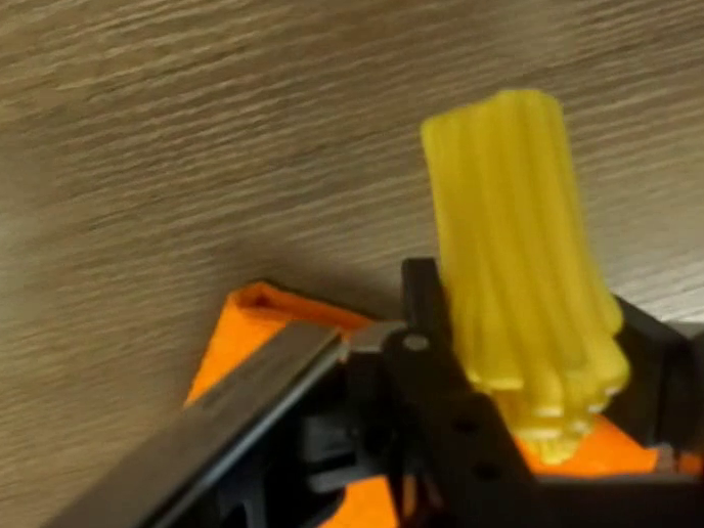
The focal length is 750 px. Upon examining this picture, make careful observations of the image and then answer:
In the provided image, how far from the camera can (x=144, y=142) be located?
0.225m

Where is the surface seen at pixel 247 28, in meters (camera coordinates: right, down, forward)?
(-0.029, -0.066, 0.209)

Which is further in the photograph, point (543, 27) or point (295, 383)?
point (543, 27)

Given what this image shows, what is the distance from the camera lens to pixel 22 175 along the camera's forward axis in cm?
23.2

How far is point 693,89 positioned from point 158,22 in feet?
0.510

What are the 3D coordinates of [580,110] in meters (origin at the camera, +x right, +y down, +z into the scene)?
(0.068, -0.046, 0.219)

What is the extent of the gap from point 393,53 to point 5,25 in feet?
0.356

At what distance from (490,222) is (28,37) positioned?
5.72 inches

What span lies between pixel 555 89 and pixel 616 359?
10.7cm

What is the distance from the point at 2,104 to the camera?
22.1cm

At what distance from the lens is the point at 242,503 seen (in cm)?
11.0

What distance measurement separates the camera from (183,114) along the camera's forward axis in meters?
0.220

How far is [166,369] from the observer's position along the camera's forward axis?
0.266 meters

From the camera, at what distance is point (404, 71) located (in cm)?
21.4

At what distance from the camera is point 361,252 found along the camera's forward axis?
0.244 m

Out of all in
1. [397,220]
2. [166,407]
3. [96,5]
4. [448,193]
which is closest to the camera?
[448,193]

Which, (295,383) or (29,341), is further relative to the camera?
(29,341)

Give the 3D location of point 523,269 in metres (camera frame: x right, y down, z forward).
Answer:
(0.033, 0.001, 0.143)

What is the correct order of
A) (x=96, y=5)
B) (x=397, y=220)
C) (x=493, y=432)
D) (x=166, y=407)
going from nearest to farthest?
1. (x=493, y=432)
2. (x=96, y=5)
3. (x=397, y=220)
4. (x=166, y=407)

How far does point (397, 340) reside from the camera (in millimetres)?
128

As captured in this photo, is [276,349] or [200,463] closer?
[200,463]

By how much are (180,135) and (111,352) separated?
8.5 centimetres

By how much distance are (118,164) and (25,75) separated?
0.116 feet
